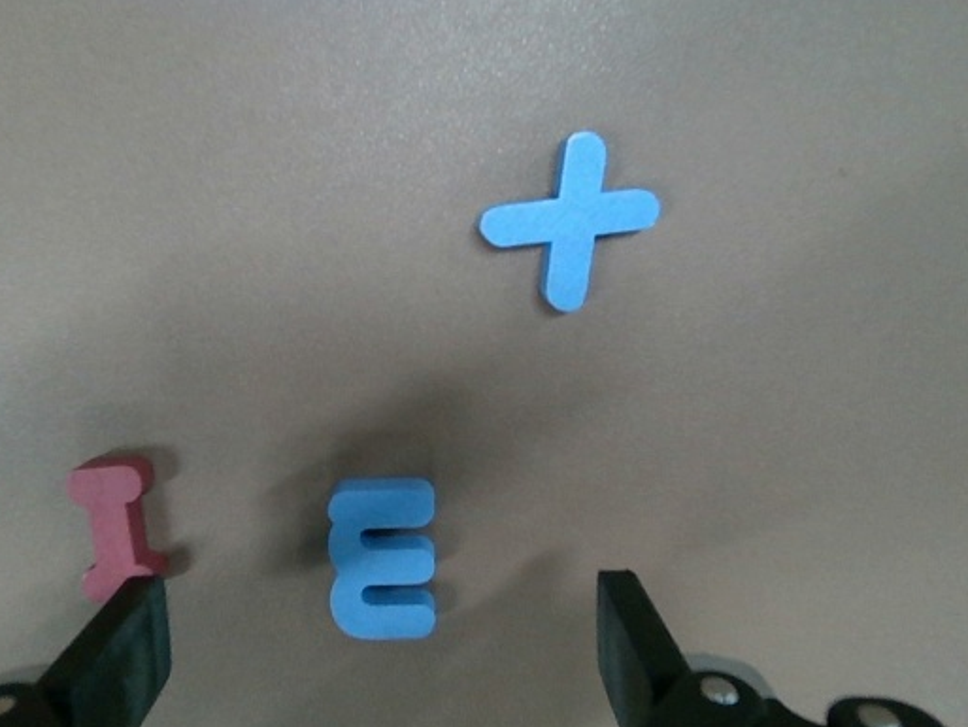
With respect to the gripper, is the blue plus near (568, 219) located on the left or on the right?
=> Right, judging by the image.
